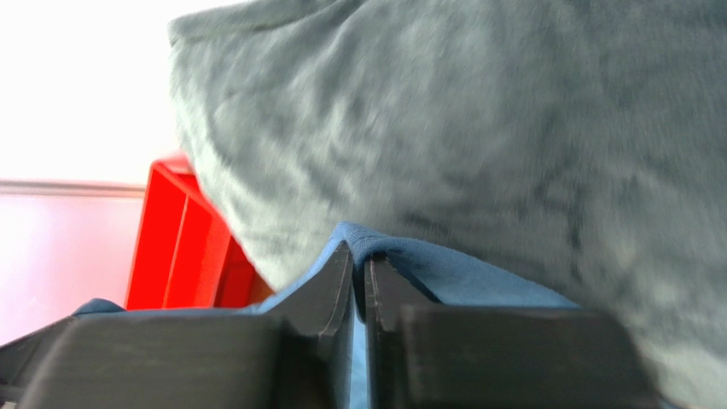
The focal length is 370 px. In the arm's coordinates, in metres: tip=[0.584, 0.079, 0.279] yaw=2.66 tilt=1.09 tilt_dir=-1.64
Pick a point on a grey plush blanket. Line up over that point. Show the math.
Grey plush blanket: pixel (498, 128)
Going straight down, the gripper lands at: (452, 239)
Offset right in the picture ≈ 0.036 m
Offset up in the picture ≈ 0.057 m
Picture right, in the arm's axes = (cos(yaw), sin(yaw)) = (cos(2.66), sin(2.66)) = (-0.886, 0.463)
Picture up, in the arm's axes = (-sin(yaw), cos(yaw)) = (-0.463, -0.886)
Move = offset right * picture right + offset up * picture up = 0.036 * (-0.886, 0.463) + 0.057 * (-0.463, -0.886) = (-0.058, -0.034) m
Target = tip + move = (0.584, 0.079) + (-0.058, -0.034) = (0.526, 0.045) m
Distance to move = sqrt((-0.058)^2 + (-0.034)^2) = 0.067 m
Lined up already (within 0.02 m)? 0.067 >= 0.02, so no
